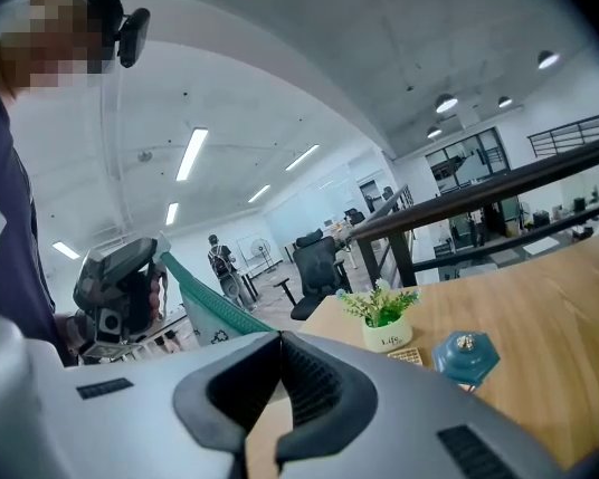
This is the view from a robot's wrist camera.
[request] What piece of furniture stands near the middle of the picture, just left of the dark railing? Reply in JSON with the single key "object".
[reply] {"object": "office chair"}
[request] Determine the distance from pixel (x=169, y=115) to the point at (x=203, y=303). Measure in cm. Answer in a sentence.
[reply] The distance is about 323.9 cm.
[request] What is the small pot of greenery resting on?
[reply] The potted plant is resting on a wooden tabletop.
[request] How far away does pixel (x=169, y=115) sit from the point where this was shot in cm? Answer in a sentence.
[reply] I'd estimate 184.4 cm.
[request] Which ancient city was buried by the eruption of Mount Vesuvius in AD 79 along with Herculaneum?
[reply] Pompeii
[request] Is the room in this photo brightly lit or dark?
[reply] The room is brightly lit, with several white lights on the ceiling.
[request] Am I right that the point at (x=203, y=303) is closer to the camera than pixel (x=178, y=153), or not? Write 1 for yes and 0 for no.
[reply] 1
